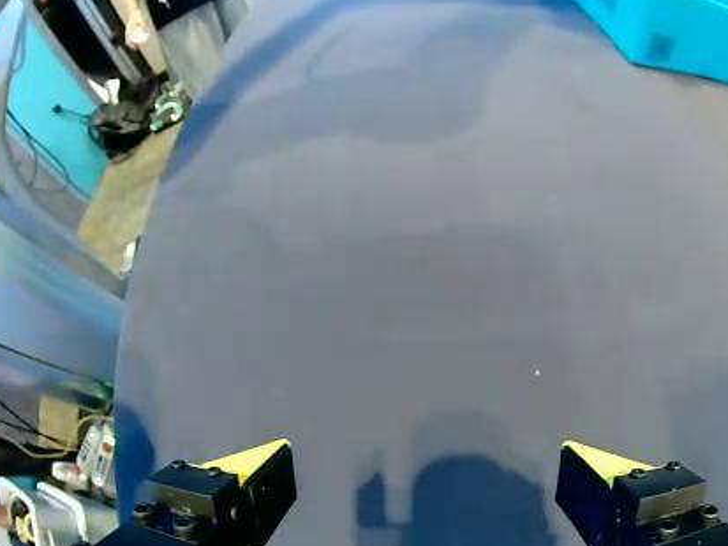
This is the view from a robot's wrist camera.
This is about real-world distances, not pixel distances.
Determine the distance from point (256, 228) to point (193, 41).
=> Approximately 942 millimetres.
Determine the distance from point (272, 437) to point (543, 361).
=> Approximately 208 millimetres.
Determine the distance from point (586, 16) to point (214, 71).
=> Approximately 629 millimetres.
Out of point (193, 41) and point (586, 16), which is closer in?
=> Point (586, 16).
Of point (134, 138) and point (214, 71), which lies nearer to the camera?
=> Point (214, 71).
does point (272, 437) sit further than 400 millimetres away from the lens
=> No.
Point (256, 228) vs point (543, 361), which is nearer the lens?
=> Point (543, 361).
